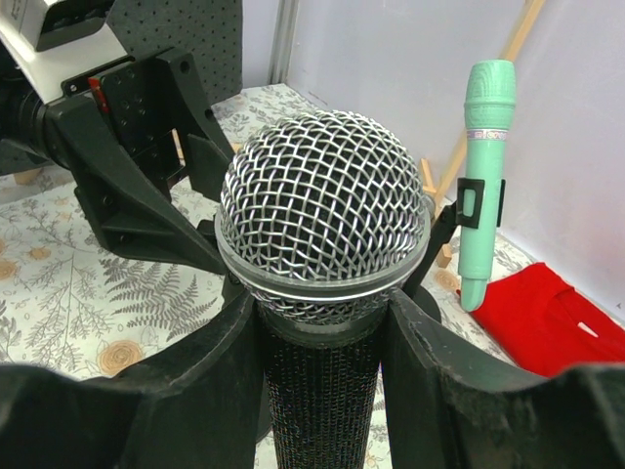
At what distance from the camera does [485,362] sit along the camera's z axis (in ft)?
0.252

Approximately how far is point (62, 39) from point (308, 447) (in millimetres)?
231

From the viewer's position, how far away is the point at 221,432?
87mm

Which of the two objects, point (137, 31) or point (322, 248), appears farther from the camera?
point (137, 31)

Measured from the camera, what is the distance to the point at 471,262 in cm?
39.9

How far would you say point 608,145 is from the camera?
0.579 meters

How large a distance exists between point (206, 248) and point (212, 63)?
0.545m

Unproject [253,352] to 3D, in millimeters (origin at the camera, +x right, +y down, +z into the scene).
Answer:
(-17, 34, 122)

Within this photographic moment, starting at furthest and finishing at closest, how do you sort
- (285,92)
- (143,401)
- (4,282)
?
(285,92) → (4,282) → (143,401)

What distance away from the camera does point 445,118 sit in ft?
2.433

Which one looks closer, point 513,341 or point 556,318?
point 513,341

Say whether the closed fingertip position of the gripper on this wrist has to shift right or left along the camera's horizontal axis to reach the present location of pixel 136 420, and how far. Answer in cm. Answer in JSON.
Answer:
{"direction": "left", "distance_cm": 2.5}

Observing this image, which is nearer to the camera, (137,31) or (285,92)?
(137,31)

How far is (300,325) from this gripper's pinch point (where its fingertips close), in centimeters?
4.0

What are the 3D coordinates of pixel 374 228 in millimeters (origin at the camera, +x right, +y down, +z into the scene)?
(14, -1, 93)

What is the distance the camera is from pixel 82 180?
0.757 feet

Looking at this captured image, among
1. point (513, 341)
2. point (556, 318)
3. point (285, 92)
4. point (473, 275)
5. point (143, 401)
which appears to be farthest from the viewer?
point (285, 92)

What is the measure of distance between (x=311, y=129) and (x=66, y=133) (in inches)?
6.42

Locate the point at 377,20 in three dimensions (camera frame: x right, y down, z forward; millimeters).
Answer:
(120, -396, 776)

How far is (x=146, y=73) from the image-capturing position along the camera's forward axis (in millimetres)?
257

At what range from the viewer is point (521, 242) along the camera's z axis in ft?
2.345

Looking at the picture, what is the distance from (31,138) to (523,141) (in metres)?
0.653

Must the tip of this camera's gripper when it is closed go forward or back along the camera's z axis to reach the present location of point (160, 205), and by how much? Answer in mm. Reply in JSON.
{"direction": "forward", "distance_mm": 89}

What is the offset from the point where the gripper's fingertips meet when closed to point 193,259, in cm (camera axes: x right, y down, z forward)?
(-7.5, -0.5, 10.8)

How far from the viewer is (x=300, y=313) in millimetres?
102

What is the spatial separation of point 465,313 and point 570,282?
25.1 centimetres

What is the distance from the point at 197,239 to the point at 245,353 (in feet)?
0.476
